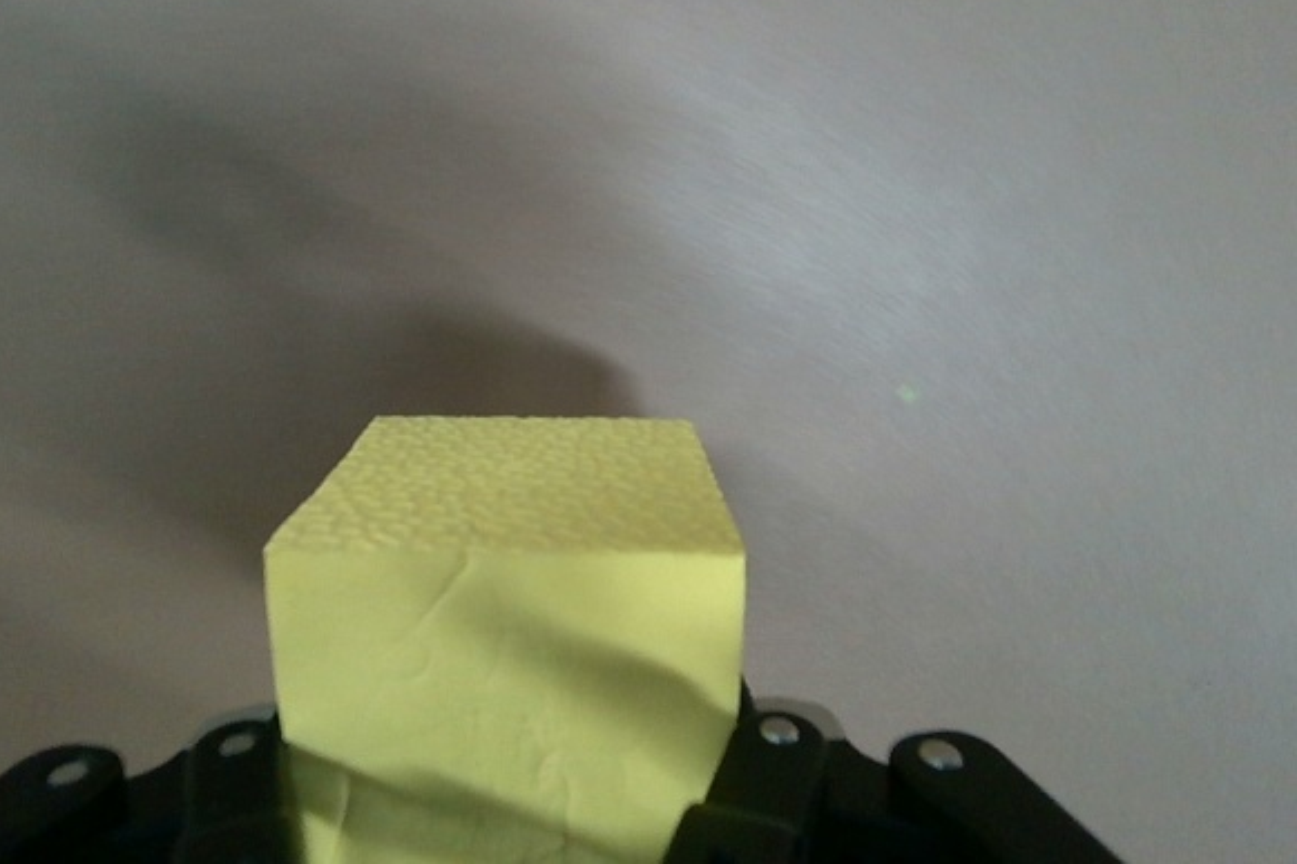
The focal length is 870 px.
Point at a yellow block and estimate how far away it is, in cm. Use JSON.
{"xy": [505, 594], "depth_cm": 10.5}
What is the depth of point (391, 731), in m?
0.11
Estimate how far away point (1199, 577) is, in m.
0.20
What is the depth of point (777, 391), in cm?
18.9
